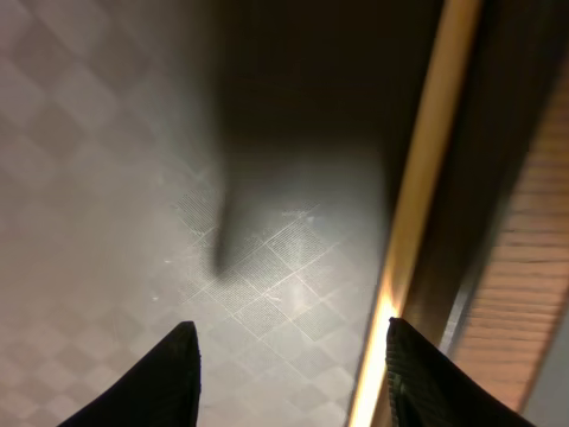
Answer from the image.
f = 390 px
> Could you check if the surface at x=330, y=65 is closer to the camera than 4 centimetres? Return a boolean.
False
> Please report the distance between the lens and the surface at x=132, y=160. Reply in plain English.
Maybe 9.8 centimetres.
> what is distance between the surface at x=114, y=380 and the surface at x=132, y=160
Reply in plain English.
Best guess: 8.3 centimetres.
